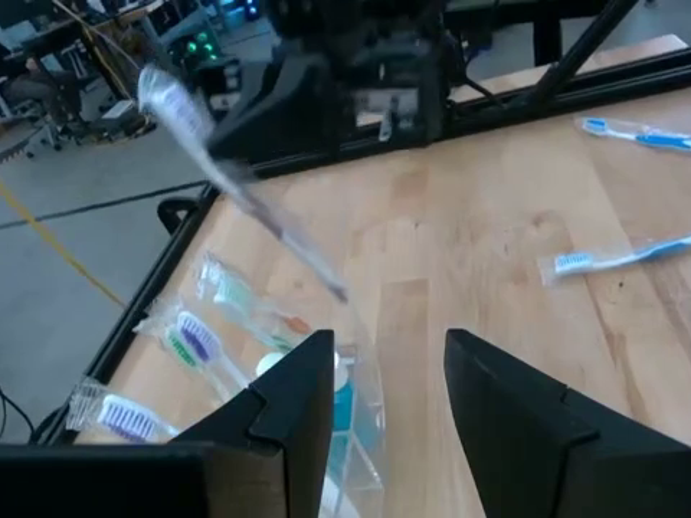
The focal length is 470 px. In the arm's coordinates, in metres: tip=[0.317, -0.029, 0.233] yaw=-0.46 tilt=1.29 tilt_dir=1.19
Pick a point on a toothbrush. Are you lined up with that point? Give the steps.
Toothbrush: pixel (572, 264)
Going straight down, the gripper lands: below the image
Offset right in the image ≈ 0.140 m
Offset up in the image ≈ 0.262 m
Image right, in the arm's axes = (cos(yaw), sin(yaw)) = (cos(-0.46), sin(-0.46)) = (0.896, -0.444)
Image up, in the arm's axes = (-sin(yaw), cos(yaw)) = (0.444, 0.896)
Move = offset right × image right + offset up × image up = 0.140 × (0.896, -0.444) + 0.262 × (0.444, 0.896) = (0.242, 0.173) m
Target = tip + move = (0.317, -0.029) + (0.242, 0.173) = (0.559, 0.144) m
Length of the move = √(0.242² + 0.173²) = 0.297 m
Lined up (within 0.02 m)? 0.297 ≥ 0.02, so no
